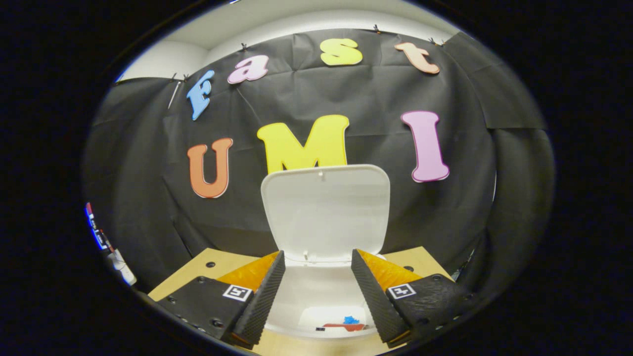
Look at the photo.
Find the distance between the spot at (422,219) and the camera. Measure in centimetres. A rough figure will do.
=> 53 centimetres.
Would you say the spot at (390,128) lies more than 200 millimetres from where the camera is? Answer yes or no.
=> Yes.
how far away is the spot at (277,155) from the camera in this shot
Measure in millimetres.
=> 568 millimetres.
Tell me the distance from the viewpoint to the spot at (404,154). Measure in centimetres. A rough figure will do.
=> 50 centimetres.
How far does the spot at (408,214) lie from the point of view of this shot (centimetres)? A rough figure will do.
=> 53 centimetres.
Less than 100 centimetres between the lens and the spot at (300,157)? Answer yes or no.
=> Yes.
